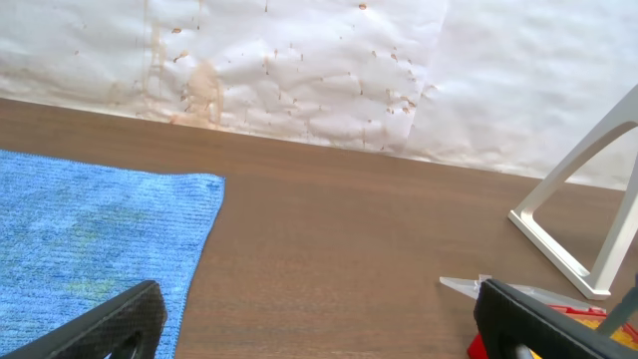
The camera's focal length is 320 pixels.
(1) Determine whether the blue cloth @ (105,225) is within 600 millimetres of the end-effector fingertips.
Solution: Yes.
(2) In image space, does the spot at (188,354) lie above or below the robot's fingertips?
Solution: Below.
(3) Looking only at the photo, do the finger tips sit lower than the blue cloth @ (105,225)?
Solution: Yes.
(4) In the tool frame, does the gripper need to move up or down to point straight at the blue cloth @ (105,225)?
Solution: Down.
